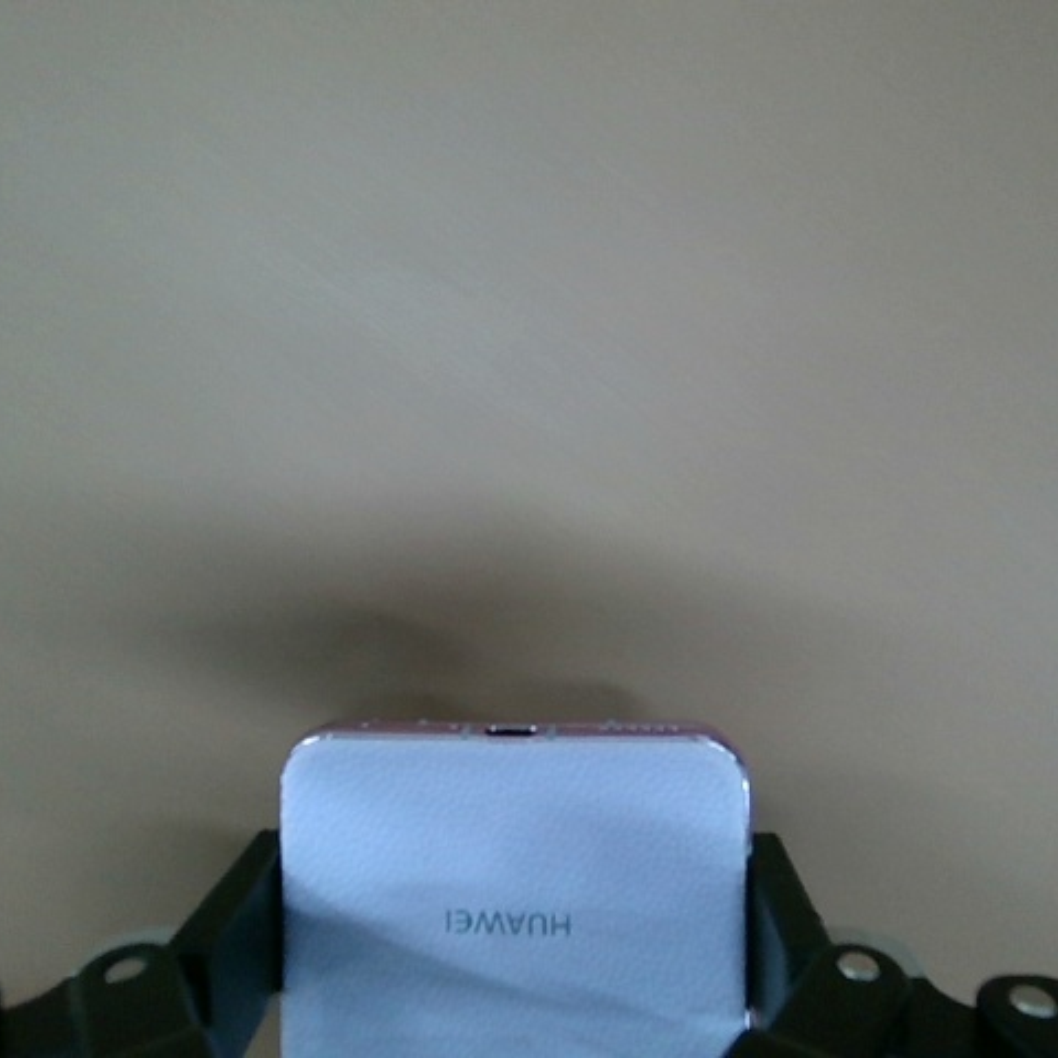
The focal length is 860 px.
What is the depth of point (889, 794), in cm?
20.4
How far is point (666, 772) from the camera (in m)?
0.14
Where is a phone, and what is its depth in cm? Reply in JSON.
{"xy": [508, 887], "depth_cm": 13.6}
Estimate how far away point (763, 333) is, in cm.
18.9
